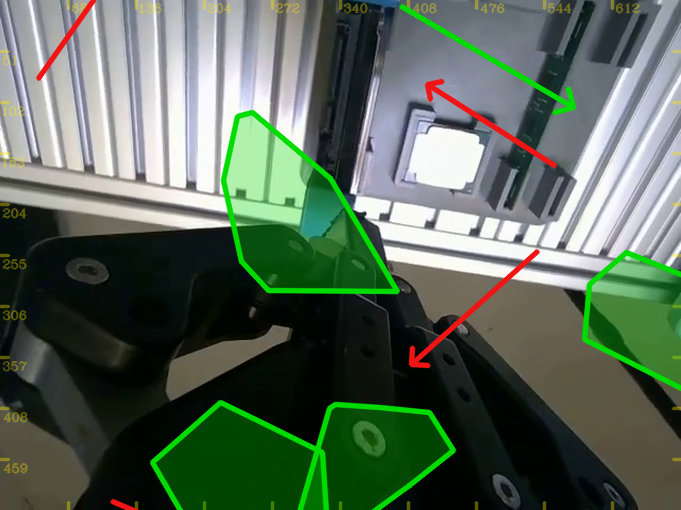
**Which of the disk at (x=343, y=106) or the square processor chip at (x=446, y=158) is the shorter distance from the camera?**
disk

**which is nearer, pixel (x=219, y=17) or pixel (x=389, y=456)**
pixel (x=389, y=456)

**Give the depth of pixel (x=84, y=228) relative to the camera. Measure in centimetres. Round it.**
37

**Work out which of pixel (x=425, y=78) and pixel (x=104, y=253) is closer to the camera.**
pixel (x=104, y=253)

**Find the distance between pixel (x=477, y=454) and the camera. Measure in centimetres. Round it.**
7

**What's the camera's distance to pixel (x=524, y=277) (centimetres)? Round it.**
37

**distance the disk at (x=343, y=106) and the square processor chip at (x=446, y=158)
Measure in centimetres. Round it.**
17

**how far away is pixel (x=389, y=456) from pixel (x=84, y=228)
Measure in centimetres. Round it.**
39

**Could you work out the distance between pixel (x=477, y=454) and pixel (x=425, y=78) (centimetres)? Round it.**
27

